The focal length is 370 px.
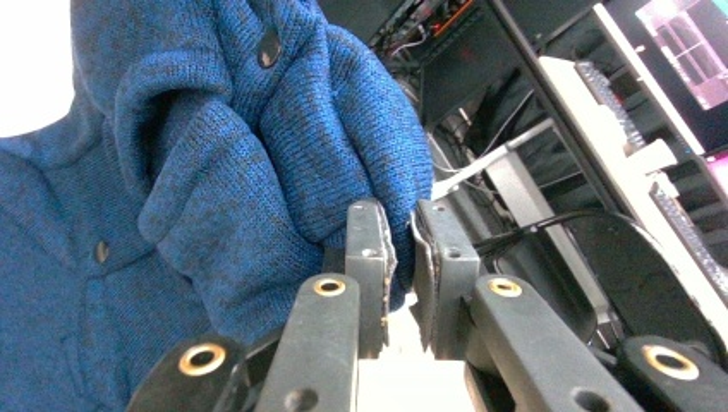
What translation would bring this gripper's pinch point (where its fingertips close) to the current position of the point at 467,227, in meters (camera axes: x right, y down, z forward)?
(0.500, 0.100, 1.707)

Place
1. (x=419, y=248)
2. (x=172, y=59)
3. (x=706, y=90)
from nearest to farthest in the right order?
(x=419, y=248)
(x=172, y=59)
(x=706, y=90)

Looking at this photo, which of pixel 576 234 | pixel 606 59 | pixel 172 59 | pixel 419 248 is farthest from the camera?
pixel 606 59

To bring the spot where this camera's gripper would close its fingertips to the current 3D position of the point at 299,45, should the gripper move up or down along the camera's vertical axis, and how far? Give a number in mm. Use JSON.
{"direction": "up", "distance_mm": 59}

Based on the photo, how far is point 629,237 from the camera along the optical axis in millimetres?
822

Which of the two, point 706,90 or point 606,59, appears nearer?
point 706,90

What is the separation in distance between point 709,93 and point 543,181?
0.738 meters

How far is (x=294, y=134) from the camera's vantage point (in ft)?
0.334

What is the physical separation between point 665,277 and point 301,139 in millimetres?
970

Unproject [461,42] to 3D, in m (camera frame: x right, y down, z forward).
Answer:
(0.474, -0.795, 1.805)

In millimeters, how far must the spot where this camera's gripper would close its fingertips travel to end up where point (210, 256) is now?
58

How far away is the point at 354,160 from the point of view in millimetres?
103

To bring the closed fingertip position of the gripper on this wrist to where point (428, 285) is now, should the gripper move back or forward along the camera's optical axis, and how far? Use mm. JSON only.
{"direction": "back", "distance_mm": 31}

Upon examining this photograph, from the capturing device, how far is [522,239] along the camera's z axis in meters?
1.092

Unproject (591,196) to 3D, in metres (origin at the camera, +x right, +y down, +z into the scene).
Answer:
(1.038, -0.041, 1.688)

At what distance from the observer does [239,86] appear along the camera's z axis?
0.116m

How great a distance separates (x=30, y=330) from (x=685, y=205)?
1.580m

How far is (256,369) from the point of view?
62 millimetres

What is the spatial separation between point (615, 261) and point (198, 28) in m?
0.984

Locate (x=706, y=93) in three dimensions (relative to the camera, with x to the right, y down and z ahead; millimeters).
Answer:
(1020, -334, 1103)

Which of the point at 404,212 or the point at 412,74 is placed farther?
the point at 412,74

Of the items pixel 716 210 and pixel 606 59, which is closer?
pixel 716 210

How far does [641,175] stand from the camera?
103.6 cm

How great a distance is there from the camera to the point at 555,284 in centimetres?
114.2

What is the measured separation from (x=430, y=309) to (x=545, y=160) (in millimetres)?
1985

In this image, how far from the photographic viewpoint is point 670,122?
3.856 feet

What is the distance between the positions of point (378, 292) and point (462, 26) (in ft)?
6.599
